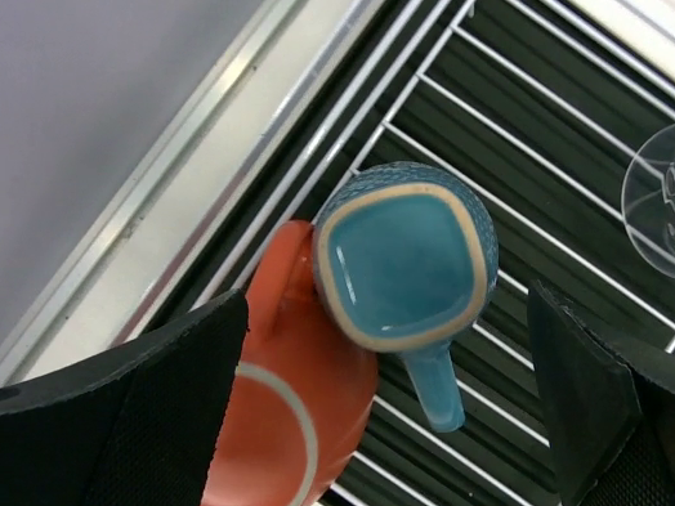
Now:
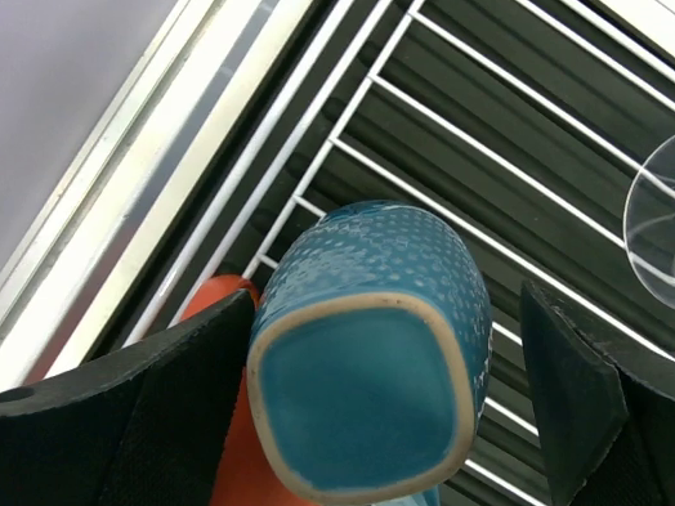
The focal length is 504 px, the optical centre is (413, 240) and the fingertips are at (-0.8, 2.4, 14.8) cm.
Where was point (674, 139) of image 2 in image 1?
[662, 132]
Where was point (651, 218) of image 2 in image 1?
[643, 195]
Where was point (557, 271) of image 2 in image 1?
[565, 245]
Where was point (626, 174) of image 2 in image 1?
[623, 166]
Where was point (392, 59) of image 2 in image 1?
[434, 65]
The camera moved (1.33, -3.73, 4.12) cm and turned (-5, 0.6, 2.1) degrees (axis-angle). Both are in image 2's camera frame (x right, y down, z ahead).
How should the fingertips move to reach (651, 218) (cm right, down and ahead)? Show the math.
Same point in image 1: (643, 195)
Lens distortion: small
Without the rotation = (643, 195) rotated by (5, -0.6, -2.1) degrees = (637, 142)
Disparity in y = 142 − 218 = -76 px
Pixels from centre = 142 − 240 = -98 px
Depth = (focal length × move down − pixels from centre × move ahead) / disparity = (504 × (-3.73) − (-98) × 4.12) / (-76) = (-1879.92 − (-403.76)) / (-76) = -1476.16 / (-76) = 19.4 cm
Right of the camera = (x − centre x) × depth / focal length = (651 − 413) × 19.4 / 504 = 9.2 cm
Down from the camera = (y − centre y) × depth / focal length = (218 − 240) × 19.4 / 504 = -0.8 cm
Offset = (right, down, depth) − fingertips = (9.2, -0.8, 19.4) − (-0.8, 2.4, 14.8) = (10.0, -3.2, 4.6) cm
Would the fingertips close on that exact spot? no
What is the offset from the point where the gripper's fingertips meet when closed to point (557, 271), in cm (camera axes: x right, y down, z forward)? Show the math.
Same point in image 1: (565, 245)
Lens distortion: small
Without the rotation = (565, 245) rotated by (5, -0.6, -2.1) degrees = (559, 196)
Disparity in y = 196 − 271 = -75 px
Pixels from centre = 196 − 240 = -44 px
Depth = (focal length × move down − pixels from centre × move ahead) / disparity = (504 × (-3.73) − (-44) × 4.12) / (-75) = (-1879.92 − (-181.28)) / (-75) = -1698.64 / (-75) = 22.6 cm
Right of the camera = (x − centre x) × depth / focal length = (557 − 413) × 22.6 / 504 = 6.5 cm
Down from the camera = (y − centre y) × depth / focal length = (271 − 240) × 22.6 / 504 = 1.4 cm
Offset = (right, down, depth) − fingertips = (6.5, 1.4, 22.6) − (-0.8, 2.4, 14.8) = (7.3, -1.0, 7.8) cm
Would the fingertips close on that exact spot? no
